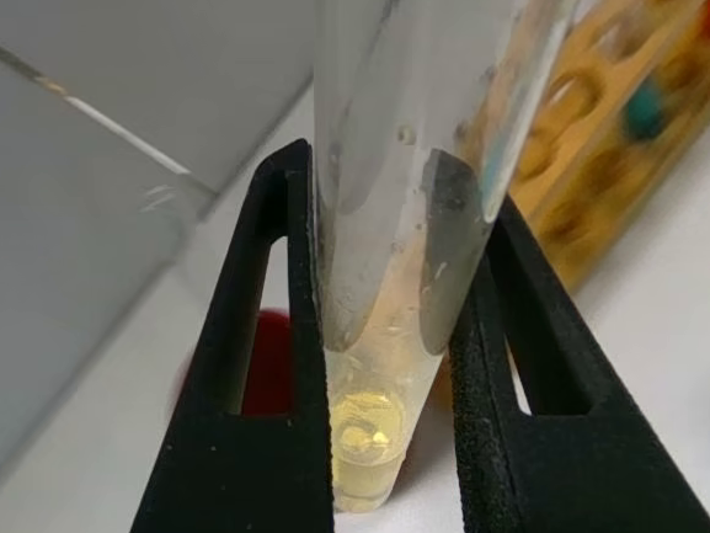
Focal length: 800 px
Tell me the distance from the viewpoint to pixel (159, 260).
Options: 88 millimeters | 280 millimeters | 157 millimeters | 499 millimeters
499 millimeters

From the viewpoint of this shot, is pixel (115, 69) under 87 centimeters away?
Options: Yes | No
Yes

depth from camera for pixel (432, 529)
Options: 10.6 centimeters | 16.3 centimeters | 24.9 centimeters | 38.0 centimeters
38.0 centimeters

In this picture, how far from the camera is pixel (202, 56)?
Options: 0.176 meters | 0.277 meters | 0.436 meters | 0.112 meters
0.436 meters

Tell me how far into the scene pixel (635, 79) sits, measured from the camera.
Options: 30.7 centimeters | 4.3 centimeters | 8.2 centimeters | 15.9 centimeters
30.7 centimeters

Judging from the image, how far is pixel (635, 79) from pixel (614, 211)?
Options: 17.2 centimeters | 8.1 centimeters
8.1 centimeters

